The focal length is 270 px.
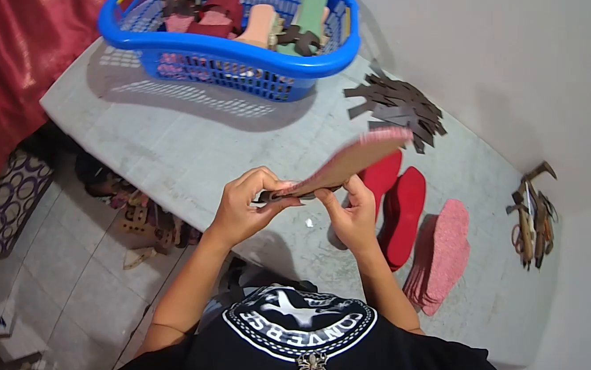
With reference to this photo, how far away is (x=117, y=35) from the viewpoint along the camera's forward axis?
1.383ft

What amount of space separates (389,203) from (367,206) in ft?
1.064

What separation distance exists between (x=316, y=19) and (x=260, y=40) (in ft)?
0.466

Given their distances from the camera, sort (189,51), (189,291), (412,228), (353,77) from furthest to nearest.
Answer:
(353,77) > (412,228) > (189,51) > (189,291)

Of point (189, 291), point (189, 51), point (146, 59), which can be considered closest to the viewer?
point (189, 291)

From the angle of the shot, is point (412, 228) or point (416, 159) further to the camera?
point (416, 159)

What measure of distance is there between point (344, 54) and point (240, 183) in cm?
36.0

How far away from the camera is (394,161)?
61.2 cm

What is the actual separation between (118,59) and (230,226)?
0.672 meters

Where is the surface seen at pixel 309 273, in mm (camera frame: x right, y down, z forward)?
(31, 184, 550)

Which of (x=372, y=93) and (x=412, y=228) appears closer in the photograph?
(x=412, y=228)

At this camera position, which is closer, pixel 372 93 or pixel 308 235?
pixel 308 235

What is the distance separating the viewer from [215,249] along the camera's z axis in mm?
315

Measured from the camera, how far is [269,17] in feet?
1.956

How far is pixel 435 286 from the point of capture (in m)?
0.510

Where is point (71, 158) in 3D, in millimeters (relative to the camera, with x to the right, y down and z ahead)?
(-1144, -107, 1046)

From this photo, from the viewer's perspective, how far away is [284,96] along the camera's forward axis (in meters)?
0.614

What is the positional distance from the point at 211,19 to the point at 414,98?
607 mm

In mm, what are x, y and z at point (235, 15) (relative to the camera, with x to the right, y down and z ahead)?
(-145, -423, 578)

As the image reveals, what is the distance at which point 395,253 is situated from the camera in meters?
0.513

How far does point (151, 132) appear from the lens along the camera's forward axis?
1.867 ft

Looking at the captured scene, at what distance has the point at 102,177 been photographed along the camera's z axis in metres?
0.985

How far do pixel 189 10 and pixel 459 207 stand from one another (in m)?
0.827
